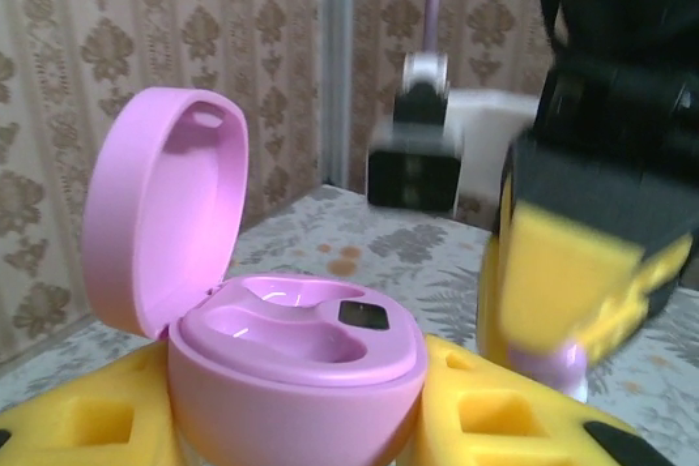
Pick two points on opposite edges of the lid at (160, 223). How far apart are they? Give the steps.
True size ≈ 3.6 cm
Edges: (141, 334), (185, 89)
Size in the image = √((185 − 141)² + (334 − 89)²) = 249 px
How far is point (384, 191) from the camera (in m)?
0.240
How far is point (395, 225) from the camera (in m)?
0.786
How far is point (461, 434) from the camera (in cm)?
5.8
